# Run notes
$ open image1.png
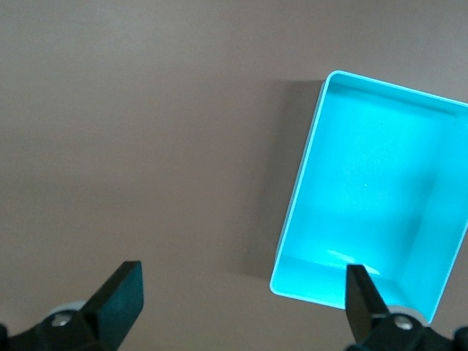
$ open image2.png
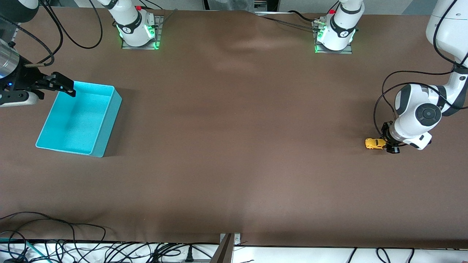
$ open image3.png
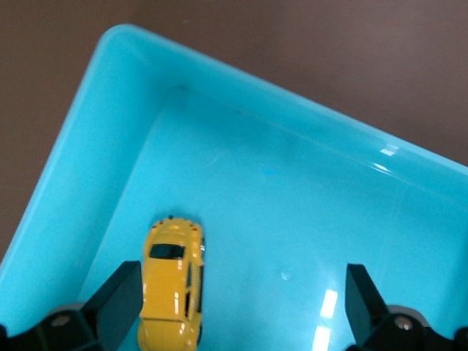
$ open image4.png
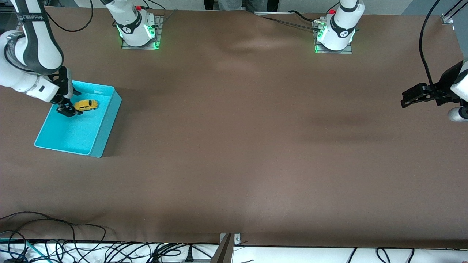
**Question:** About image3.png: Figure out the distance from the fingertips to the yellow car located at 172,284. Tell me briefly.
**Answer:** About 11.9 cm from the yellow car located at 172,284.

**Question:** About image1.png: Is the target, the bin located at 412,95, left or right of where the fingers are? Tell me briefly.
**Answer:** Right, as far as I can tell.

